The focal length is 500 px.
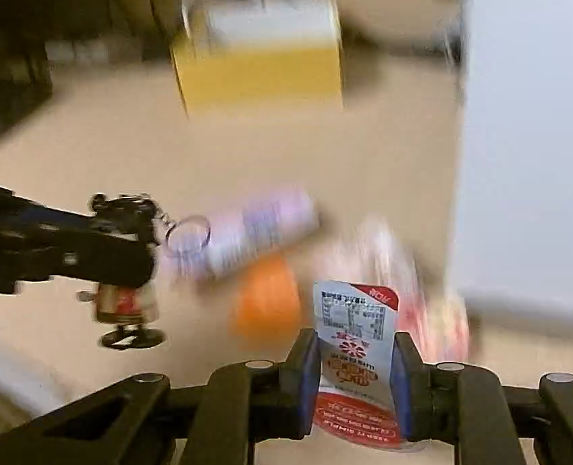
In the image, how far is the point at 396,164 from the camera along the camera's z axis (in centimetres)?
46.7

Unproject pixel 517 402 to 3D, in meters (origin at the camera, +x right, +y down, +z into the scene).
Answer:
(0.040, 0.031, 0.079)

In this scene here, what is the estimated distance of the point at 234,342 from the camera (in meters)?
0.34

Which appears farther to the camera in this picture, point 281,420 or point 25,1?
point 25,1

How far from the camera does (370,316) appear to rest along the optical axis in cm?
11.7

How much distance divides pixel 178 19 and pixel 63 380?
2.046 feet

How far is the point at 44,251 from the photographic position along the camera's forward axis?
0.24 m

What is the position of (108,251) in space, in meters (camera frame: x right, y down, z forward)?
(-0.096, 0.011, 0.259)

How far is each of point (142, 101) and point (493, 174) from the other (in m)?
0.52

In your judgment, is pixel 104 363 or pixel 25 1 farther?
pixel 25 1

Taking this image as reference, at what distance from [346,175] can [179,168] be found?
0.17 m

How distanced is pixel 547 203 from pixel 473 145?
45mm

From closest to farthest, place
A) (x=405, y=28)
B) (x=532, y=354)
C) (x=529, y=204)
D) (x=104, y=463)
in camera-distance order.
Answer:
(x=104, y=463)
(x=529, y=204)
(x=532, y=354)
(x=405, y=28)

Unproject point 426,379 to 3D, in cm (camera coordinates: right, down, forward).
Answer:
(2.7, 2.9, 9.2)

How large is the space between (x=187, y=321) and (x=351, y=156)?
234 millimetres

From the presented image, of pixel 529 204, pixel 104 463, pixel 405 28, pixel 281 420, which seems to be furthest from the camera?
pixel 405 28

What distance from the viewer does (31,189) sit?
504 mm

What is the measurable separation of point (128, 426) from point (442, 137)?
1.569ft

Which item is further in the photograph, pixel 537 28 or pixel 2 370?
pixel 2 370

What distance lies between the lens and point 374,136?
506 mm

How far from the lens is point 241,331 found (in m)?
0.34

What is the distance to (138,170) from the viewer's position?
1.663ft

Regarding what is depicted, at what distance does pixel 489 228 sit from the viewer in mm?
233
